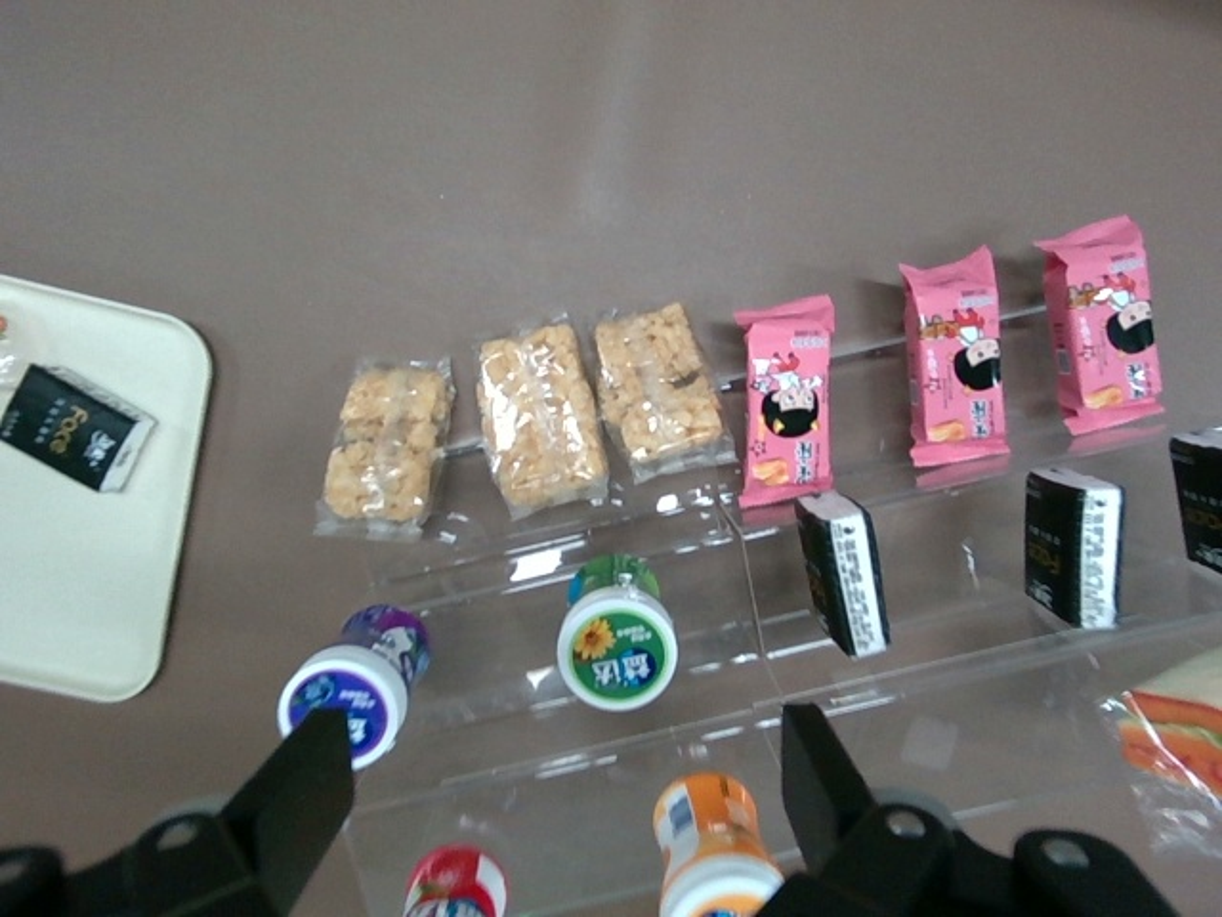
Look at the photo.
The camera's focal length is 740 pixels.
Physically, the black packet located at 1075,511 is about 77 mm in length.
